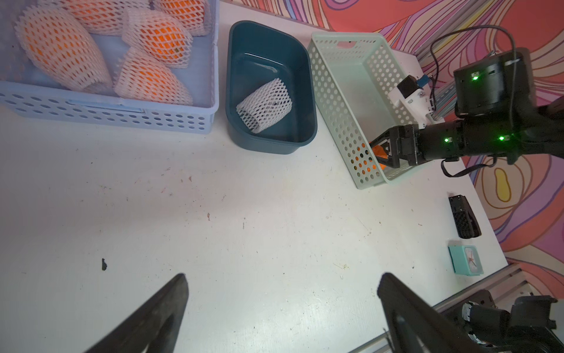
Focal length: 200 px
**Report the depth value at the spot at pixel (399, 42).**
Maybe 71.8 cm.

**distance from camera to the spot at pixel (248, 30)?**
38.8 cm or so.

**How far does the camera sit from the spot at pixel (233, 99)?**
Approximately 38.5 cm.

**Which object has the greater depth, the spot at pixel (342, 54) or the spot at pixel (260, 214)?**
The farther one is the spot at pixel (342, 54).

